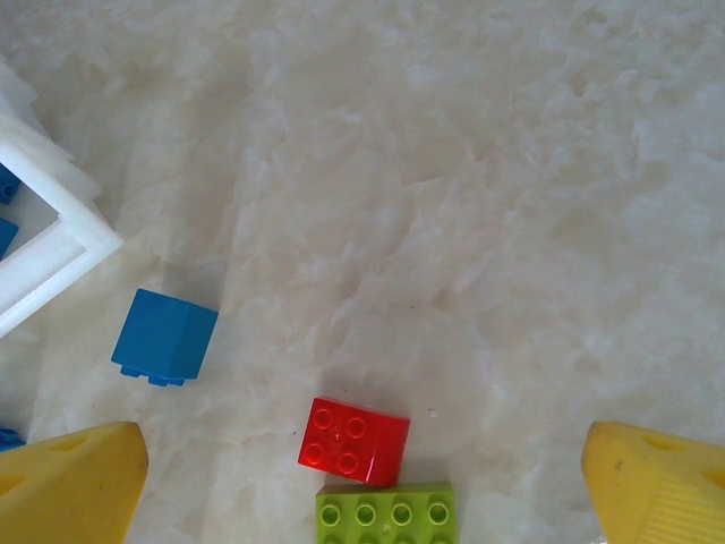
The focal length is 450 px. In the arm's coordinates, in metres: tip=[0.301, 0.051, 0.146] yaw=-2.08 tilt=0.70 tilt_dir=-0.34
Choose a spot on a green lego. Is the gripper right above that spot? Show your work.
Green lego: at (403, 515)
Going straight down, the gripper lands at: (402, 410)
Gap right in the picture ~ 0.001 m
Gap up in the picture ~ -0.044 m
Picture right, in the arm's axes = (cos(yaw), sin(yaw)) = (cos(-2.08), sin(-2.08)) = (-0.487, -0.873)
Picture up, in the arm's axes = (-sin(yaw), cos(yaw)) = (0.873, -0.487)
Move = gap right * picture right + gap up * picture up = 0.001 * (-0.487, -0.873) + (-0.044) * (0.873, -0.487) = (-0.039, 0.021) m
Goal = tip + move = (0.301, 0.051) + (-0.039, 0.021) = (0.262, 0.072) m
Distance to move = sqrt((-0.039)**2 + 0.021**2) = 0.044 m
Lined up (within 0.02 m)? 0.044 >= 0.02, so no
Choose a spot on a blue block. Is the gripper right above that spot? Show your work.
Blue block: at (164, 339)
Going straight down, the gripper lands at: (402, 410)
Gap right in the picture ~ -0.112 m
Gap up in the picture ~ 0.035 m
Picture right, in the arm's axes = (cos(yaw), sin(yaw)) = (cos(-2.08), sin(-2.08)) = (-0.487, -0.873)
Picture up, in the arm's axes = (-sin(yaw), cos(yaw)) = (0.873, -0.487)
Move = gap right * picture right + gap up * picture up = -0.112 * (-0.487, -0.873) + 0.035 * (0.873, -0.487) = (0.085, 0.081) m
Goal = tip + move = (0.301, 0.051) + (0.085, 0.081) = (0.386, 0.132) m
Distance to move = sqrt(0.085**2 + 0.081**2) = 0.117 m
Lined up (within 0.02 m)? 0.117 >= 0.02, so no
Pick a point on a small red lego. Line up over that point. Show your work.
Small red lego: at (354, 442)
Going straight down, the gripper lands at: (402, 410)
Gap right in the picture ~ -0.021 m
Gap up in the picture ~ -0.013 m
Picture right, in the arm's axes = (cos(yaw), sin(yaw)) = (cos(-2.08), sin(-2.08)) = (-0.487, -0.873)
Picture up, in the arm's axes = (-sin(yaw), cos(yaw)) = (0.873, -0.487)
Move = gap right * picture right + gap up * picture up = -0.021 * (-0.487, -0.873) + (-0.013) * (0.873, -0.487) = (-0.001, 0.025) m
Goal = tip + move = (0.301, 0.051) + (-0.001, 0.025) = (0.300, 0.076) m
Distance to move = sqrt((-0.001)**2 + 0.025**2) = 0.025 m
Lined up to begin with (within 0.02 m)? 0.025 >= 0.02, so no
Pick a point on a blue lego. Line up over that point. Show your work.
Blue lego: at (6, 442)
Going straight down, the gripper lands at: (402, 410)
Gap right in the picture ~ -0.211 m
Gap up in the picture ~ -0.017 m
Picture right, in the arm's axes = (cos(yaw), sin(yaw)) = (cos(-2.08), sin(-2.08)) = (-0.487, -0.873)
Picture up, in the arm's axes = (-sin(yaw), cos(yaw)) = (0.873, -0.487)
Move = gap right * picture right + gap up * picture up = -0.211 * (-0.487, -0.873) + (-0.017) * (0.873, -0.487) = (0.088, 0.192) m
Goal = tip + move = (0.301, 0.051) + (0.088, 0.192) = (0.389, 0.243) m
Distance to move = sqrt(0.088**2 + 0.192**2) = 0.211 m
Lined up to begin with (within 0.02 m)? 0.211 >= 0.02, so no
